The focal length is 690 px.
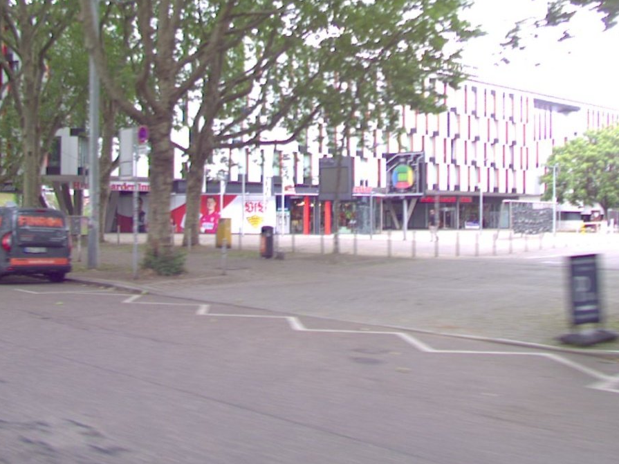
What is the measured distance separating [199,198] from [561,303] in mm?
17919

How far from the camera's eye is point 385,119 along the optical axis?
28.4m

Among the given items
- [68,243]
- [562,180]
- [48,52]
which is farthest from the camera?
[562,180]

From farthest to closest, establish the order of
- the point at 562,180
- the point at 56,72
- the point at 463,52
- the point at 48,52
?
the point at 562,180 → the point at 56,72 → the point at 48,52 → the point at 463,52

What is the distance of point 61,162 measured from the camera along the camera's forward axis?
54782mm

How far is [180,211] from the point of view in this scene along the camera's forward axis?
196 feet

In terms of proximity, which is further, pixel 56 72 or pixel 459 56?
pixel 56 72

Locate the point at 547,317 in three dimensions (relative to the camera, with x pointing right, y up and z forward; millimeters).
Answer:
(3876, -1339, 11273)

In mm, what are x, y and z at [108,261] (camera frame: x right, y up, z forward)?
(-6833, -966, 23686)

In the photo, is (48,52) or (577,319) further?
(48,52)

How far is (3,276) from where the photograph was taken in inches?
626

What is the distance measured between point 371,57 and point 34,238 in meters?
16.3

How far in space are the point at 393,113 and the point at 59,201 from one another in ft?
133

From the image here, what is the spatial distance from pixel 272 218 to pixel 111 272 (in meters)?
38.1

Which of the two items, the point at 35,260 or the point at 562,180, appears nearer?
the point at 35,260

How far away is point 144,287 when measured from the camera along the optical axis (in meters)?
15.8

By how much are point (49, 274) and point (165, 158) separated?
3.88 m

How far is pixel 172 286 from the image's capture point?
15903 millimetres

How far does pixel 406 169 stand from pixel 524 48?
24.0 metres

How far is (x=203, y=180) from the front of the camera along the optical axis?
92.3 feet

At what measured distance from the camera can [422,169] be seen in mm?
40535

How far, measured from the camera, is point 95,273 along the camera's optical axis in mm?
19125

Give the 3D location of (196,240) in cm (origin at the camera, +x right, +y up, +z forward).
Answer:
(-460, -32, 2801)
